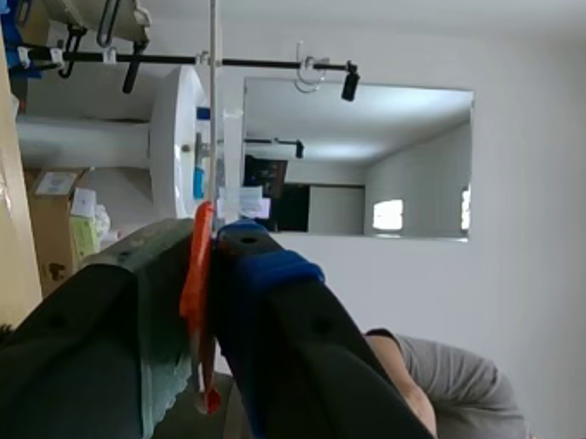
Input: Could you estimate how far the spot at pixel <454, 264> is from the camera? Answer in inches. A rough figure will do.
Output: 99 inches
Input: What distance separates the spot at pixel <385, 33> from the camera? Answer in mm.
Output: 2519 millimeters
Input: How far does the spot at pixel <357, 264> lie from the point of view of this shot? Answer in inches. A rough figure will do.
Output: 99 inches
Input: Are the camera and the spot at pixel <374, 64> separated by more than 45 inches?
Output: yes
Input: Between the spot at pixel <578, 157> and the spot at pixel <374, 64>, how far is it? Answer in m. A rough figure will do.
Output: 0.83 meters
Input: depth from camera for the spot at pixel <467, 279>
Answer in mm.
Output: 2509 millimeters
